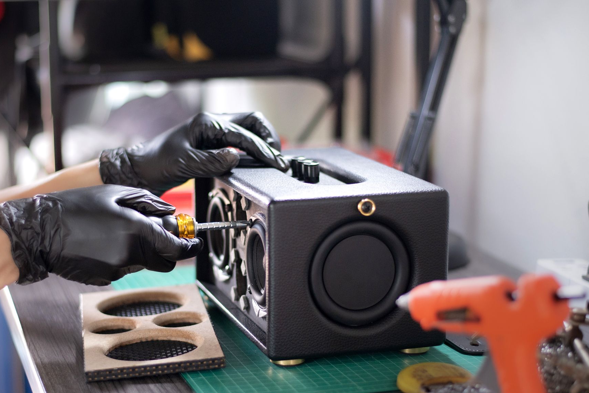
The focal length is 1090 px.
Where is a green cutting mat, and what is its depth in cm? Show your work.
Pixel: (288, 381)
Endpoints: (113, 284), (475, 370)
Size in pixels = sqrt((475 - 113)**2 + (370 - 284)**2) = 372 px
True size ~ 35.6 cm
Depth = focal length * true size / size in pixels = 1090 * 35.6 / 372 = 104.3 cm
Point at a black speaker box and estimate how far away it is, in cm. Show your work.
Pixel: (322, 253)
Endpoints: (202, 253), (445, 258)
Size in pixels = sqrt((445 - 202)**2 + (258 - 253)**2) = 243 px
True size ~ 23.3 cm
Depth = focal length * true size / size in pixels = 1090 * 23.3 / 243 = 104.5 cm
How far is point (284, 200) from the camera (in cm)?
100.2
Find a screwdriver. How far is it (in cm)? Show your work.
Pixel: (192, 226)
Endpoints: (148, 217), (248, 226)
Size in pixels = sqrt((248 - 148)**2 + (226 - 217)**2) = 100 px
True size ~ 10.0 cm
Depth = focal length * true size / size in pixels = 1090 * 10.0 / 100 = 109.0 cm
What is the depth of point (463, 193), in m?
1.560
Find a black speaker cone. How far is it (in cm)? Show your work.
Pixel: (359, 273)
Endpoints: (331, 318), (386, 227)
Size in pixels = sqrt((386 - 331)**2 + (318 - 227)**2) = 106 px
True size ~ 10.2 cm
Depth = focal length * true size / size in pixels = 1090 * 10.2 / 106 = 104.9 cm
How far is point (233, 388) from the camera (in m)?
1.018
